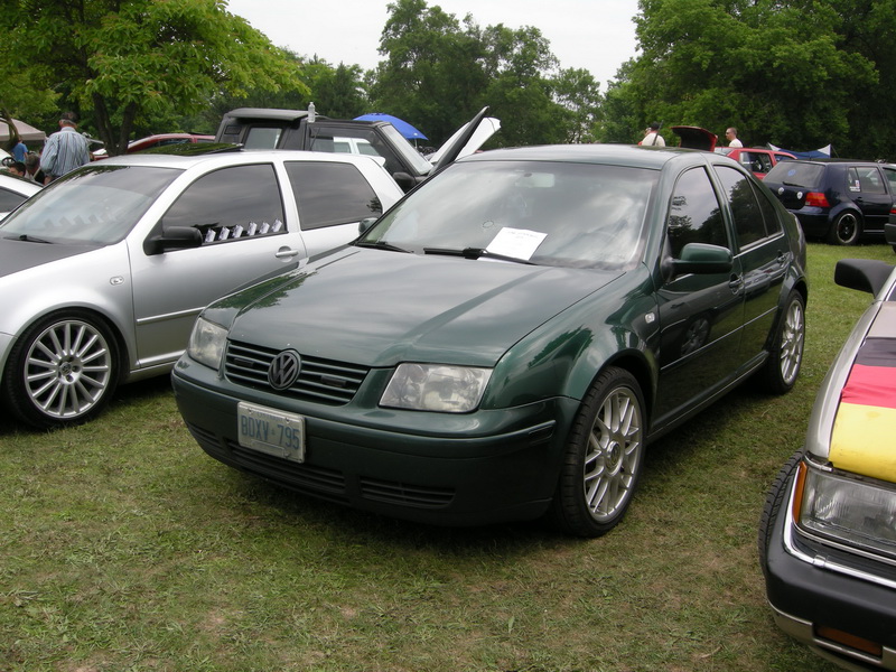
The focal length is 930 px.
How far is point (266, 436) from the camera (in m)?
3.07
